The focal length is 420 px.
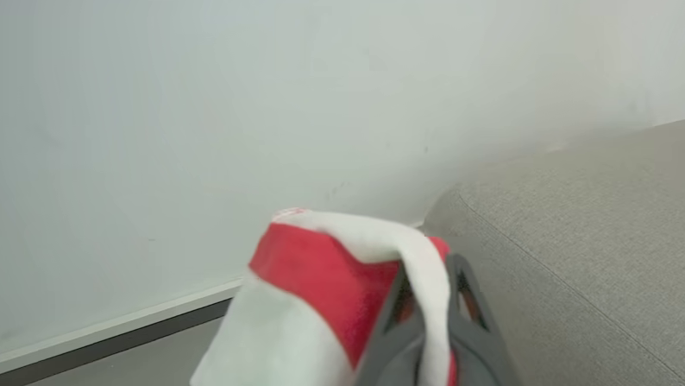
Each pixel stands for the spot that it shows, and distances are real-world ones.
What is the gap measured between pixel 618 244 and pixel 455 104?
1.448ft

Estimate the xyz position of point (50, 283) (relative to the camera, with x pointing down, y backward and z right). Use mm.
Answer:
(124, -625, -388)

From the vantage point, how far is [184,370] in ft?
2.29

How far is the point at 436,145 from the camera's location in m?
0.84

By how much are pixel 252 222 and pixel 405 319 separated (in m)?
0.66

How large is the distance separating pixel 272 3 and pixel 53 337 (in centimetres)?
56.2

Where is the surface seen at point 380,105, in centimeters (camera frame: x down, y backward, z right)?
(-14.6, -72.6, 6.6)

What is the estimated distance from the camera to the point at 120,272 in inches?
26.13

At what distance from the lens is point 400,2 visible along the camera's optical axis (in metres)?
0.65

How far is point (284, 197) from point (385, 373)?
66.7 cm

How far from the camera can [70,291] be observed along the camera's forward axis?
0.64 meters

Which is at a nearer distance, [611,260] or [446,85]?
[611,260]

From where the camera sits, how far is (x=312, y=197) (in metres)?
0.76

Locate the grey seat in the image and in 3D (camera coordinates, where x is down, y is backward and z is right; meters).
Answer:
(648, 268), at (0.081, -0.406, 0.336)

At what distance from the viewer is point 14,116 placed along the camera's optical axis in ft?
1.70

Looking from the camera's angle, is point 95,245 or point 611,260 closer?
point 611,260

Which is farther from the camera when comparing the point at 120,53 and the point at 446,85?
the point at 446,85

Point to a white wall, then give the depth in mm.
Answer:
(217, 61), 585 mm

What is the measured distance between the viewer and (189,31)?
55.4cm

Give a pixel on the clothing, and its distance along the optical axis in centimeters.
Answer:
[278, 337], 10.4 centimeters
